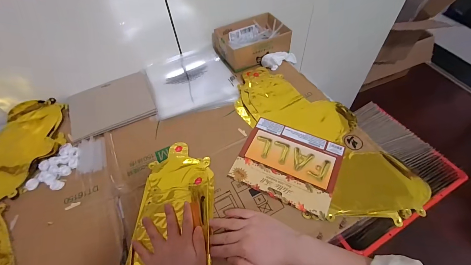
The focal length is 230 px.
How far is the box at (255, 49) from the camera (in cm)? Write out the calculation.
Endpoints: (217, 53), (288, 27)
Physical span: about 21.6 cm
Apparent span = sqrt((288 - 217)^2 + (53 - 27)^2) = 76 px
Depth = focal length * physical span / apparent span = 230 * 21.6 / 76 = 65.4 cm
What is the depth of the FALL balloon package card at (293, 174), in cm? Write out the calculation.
Endpoints: (241, 149), (335, 185)
Physical span: about 20.0 cm
Apparent span = sqrt((335 - 241)^2 + (185 - 149)^2) = 101 px
Depth = focal length * physical span / apparent span = 230 * 20.0 / 101 = 45.5 cm
